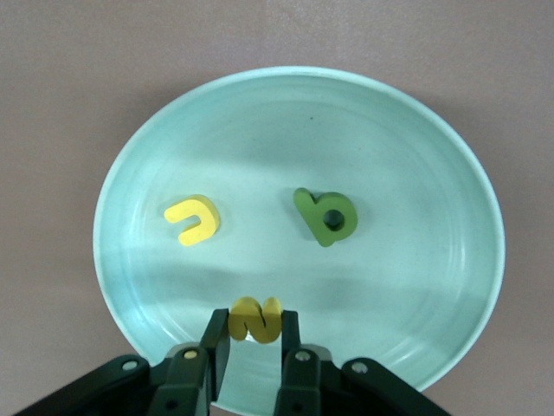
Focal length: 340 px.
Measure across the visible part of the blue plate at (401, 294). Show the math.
True size ~ 18.4 cm
Edge pixels: (98, 202), (504, 241)
Size in pixels = sqrt((504 - 98)**2 + (241 - 202)**2) = 408 px
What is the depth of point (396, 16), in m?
0.14
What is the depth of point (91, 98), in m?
0.17
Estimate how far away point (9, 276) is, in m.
0.21
